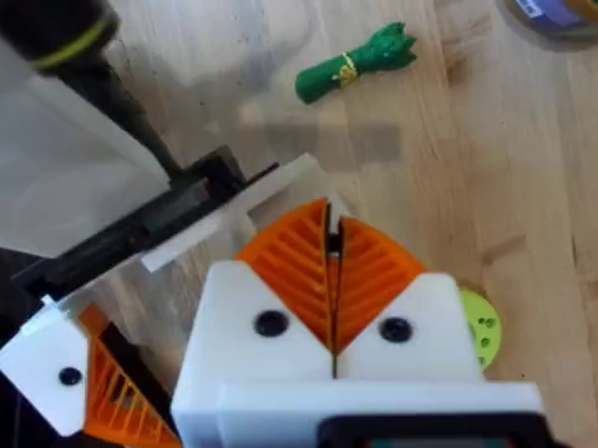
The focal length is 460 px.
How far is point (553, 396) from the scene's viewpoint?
44.5 centimetres

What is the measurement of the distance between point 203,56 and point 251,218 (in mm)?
217

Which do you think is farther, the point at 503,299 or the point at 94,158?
the point at 503,299

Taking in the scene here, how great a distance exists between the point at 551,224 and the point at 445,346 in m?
0.332

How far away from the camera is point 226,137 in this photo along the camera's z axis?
377mm

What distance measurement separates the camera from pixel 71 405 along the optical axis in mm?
225

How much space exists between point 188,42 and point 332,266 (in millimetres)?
266

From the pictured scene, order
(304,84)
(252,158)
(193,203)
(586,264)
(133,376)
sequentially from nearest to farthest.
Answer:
(193,203)
(133,376)
(304,84)
(252,158)
(586,264)

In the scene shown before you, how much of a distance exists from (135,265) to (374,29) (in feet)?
0.918

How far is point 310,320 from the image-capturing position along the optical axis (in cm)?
15.1

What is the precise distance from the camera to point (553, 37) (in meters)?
0.375

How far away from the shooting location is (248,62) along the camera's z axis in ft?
1.202

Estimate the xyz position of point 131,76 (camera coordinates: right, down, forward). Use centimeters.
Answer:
(-13.1, -11.6, 36.4)

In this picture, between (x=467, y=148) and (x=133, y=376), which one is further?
(x=467, y=148)

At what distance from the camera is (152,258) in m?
0.195

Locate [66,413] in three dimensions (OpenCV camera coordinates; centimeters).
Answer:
(-11.1, 9.1, 22.5)

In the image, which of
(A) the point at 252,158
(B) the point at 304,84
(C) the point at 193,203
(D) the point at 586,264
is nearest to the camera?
(C) the point at 193,203

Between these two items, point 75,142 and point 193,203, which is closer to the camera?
point 75,142

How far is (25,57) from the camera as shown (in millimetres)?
114

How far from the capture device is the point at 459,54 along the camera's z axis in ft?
1.225

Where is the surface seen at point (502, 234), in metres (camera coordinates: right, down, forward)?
(0.186, 0.010, 0.407)

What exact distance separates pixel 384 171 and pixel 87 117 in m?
0.284

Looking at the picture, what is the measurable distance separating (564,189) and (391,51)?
0.678 ft
